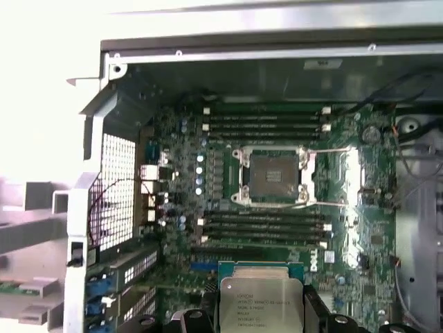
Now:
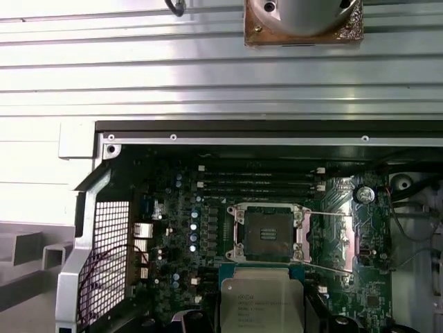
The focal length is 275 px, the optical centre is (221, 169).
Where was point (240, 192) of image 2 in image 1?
[245, 136]
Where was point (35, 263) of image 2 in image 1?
[45, 212]
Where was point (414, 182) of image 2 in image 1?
[422, 124]
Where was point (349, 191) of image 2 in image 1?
[355, 132]
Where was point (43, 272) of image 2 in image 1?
[53, 219]
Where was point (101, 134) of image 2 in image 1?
[107, 54]
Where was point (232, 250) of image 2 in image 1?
[237, 193]
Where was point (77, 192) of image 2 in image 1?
[84, 116]
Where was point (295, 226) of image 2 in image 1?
[300, 168]
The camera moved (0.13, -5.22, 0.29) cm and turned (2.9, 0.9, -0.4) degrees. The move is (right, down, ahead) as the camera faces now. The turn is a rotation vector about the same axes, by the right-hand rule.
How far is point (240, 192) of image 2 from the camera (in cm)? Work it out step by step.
Same point in image 1: (245, 136)
Lens distortion: small
Corrected for the turn = (245, 136) rotated by (-2.9, -0.9, 0.4) degrees = (241, 150)
Disparity in y = 150 - 192 = -42 px
Pixels from centre = 150 - 169 = -19 px
Depth = (focal length * move down - pixels from centre * move ahead) / disparity = (275 * (-5.22) - (-19) * 0.29) / (-42) = (-1435.5 - (-5.51)) / (-42) = -1429.99 / (-42) = 34.0 cm
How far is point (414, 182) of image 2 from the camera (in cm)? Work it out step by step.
Same point in image 1: (422, 124)
Lens distortion: small
Corrected for the turn = (422, 124) rotated by (-2.9, -0.9, 0.4) degrees = (414, 140)
Disparity in y = 140 - 182 = -42 px
Pixels from centre = 140 - 169 = -29 px
Depth = (focal length * move down - pixels from centre * move ahead) / disparity = (275 * (-5.22) - (-29) * 0.29) / (-42) = (-1435.5 - (-8.41)) / (-42) = -1427.09 / (-42) = 34.0 cm
